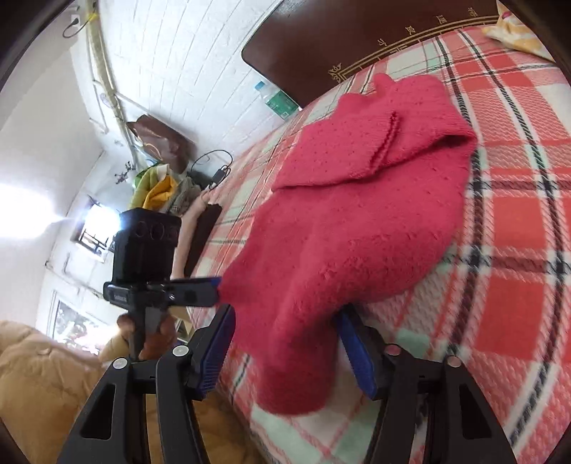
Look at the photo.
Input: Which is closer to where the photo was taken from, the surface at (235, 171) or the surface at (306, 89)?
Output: The surface at (306, 89)
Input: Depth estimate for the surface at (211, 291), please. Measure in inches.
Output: 6.5 inches
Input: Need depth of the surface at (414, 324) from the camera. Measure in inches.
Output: 3.3 inches
